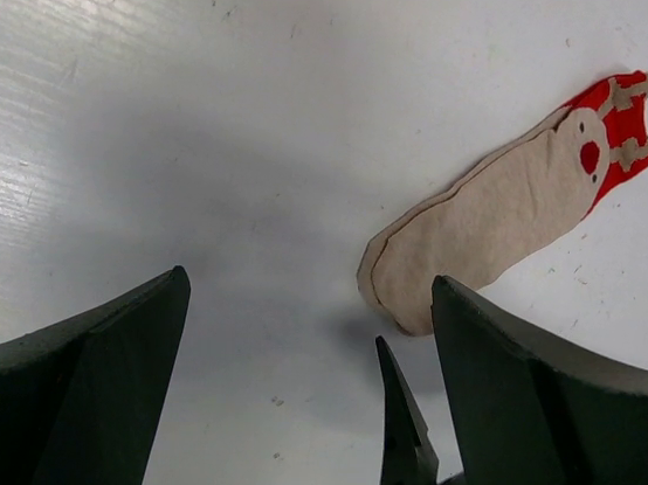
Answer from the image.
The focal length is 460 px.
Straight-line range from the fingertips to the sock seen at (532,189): 0.218 meters.
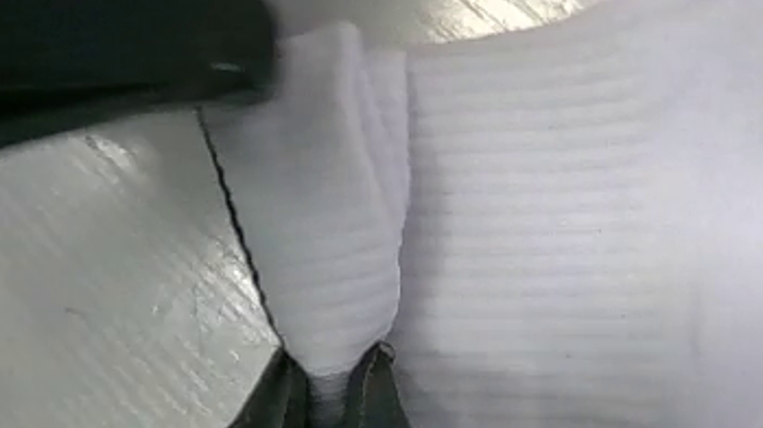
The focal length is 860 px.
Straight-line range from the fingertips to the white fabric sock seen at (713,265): 0.065 meters.
